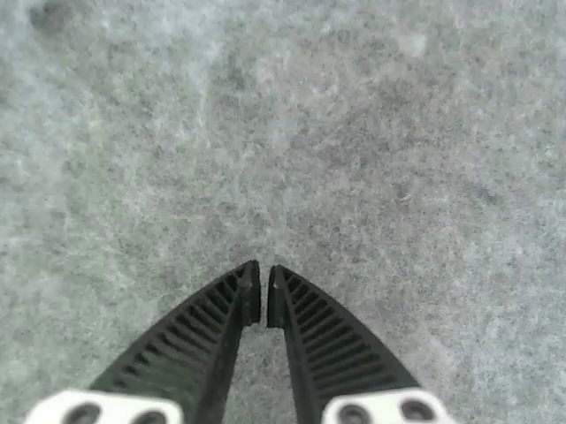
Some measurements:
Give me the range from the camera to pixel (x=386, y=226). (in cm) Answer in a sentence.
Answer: The distance between the lens and pixel (x=386, y=226) is 14.3cm.
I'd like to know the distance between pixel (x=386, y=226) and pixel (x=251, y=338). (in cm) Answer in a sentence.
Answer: The Euclidean distance from pixel (x=386, y=226) to pixel (x=251, y=338) measures 6.1cm.
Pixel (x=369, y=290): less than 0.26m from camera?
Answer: Yep.
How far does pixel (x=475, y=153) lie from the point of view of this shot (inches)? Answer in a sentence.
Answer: The camera is separated from pixel (x=475, y=153) by 5.9in.
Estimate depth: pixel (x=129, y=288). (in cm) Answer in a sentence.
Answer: Pixel (x=129, y=288) has a depth from the camera of 12.6cm.
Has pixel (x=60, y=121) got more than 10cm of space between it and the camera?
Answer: Yep.
